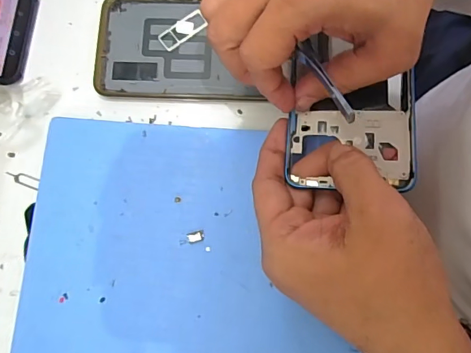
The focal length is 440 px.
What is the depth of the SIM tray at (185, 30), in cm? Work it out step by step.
Endpoints: (161, 45), (203, 16)
Actual span ≈ 3.8 cm
Span in pixels = √((203 - 161)² + (45 - 16)²) = 51 px
Depth = focal length × actual span / span in pixels = 440 × 3.8 / 51 = 32.8 cm
